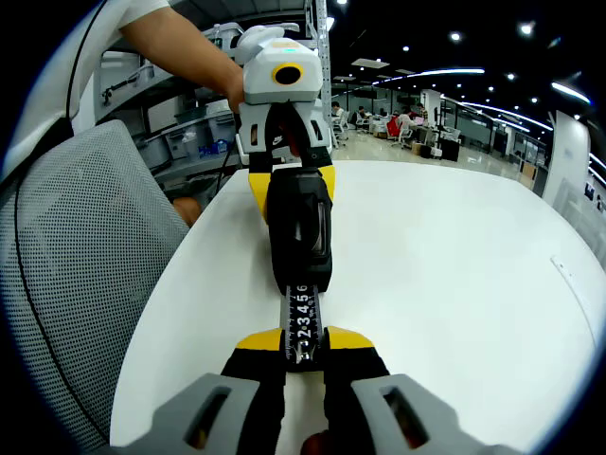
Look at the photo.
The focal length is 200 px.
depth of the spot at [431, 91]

approximately 365.8 centimeters

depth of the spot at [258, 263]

approximately 18.9 centimeters

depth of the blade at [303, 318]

approximately 12.5 centimeters

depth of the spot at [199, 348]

approximately 11.3 centimeters

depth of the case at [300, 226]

approximately 13.6 centimeters

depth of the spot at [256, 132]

approximately 17.3 centimeters

